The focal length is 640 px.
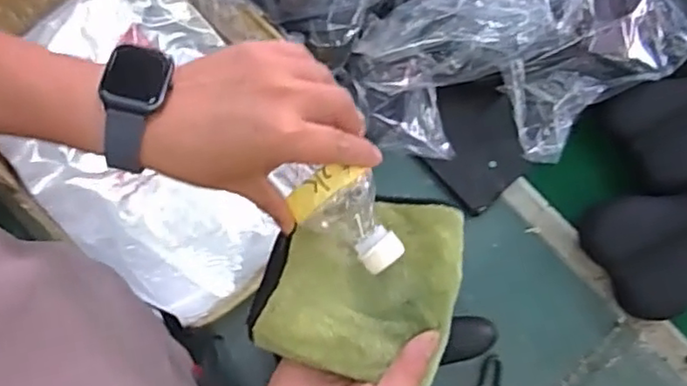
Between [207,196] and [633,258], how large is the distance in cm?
52.1

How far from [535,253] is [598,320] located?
0.379ft

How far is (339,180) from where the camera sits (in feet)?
1.415

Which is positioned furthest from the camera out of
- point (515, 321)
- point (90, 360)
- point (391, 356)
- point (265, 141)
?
point (515, 321)

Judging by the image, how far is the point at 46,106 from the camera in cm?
37.5

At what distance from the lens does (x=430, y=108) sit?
0.854 meters

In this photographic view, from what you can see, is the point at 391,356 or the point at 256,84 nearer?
the point at 256,84

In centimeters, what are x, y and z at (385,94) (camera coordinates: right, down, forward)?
(4.9, -11.8, 78.1)

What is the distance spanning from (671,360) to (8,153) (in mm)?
864

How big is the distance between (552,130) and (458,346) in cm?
30.3

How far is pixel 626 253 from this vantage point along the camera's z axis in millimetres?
805

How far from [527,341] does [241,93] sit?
601 millimetres

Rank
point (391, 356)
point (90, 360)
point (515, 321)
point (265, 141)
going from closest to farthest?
point (90, 360) < point (265, 141) < point (391, 356) < point (515, 321)

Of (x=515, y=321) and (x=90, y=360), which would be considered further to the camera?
(x=515, y=321)

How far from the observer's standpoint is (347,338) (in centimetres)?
44.4

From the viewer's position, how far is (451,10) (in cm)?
72.6

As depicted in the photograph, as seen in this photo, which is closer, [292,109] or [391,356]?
[292,109]

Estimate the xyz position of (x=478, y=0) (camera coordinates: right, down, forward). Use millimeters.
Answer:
(145, -210, 721)

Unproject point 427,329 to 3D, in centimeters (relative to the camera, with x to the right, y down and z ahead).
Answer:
(5.9, 9.8, 45.8)

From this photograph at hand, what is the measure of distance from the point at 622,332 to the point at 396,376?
0.530 metres

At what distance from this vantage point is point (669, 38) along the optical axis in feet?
2.778

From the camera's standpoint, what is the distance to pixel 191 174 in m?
0.399

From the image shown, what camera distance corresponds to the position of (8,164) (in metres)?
0.721
